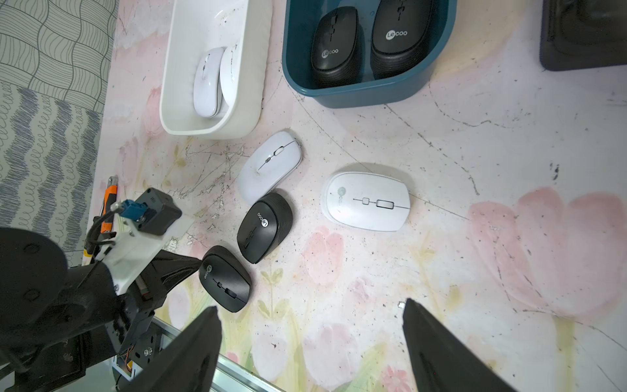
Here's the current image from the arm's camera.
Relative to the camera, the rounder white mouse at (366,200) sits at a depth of 23cm.
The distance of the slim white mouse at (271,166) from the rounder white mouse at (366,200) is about 13cm.
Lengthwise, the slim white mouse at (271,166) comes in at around 11cm.
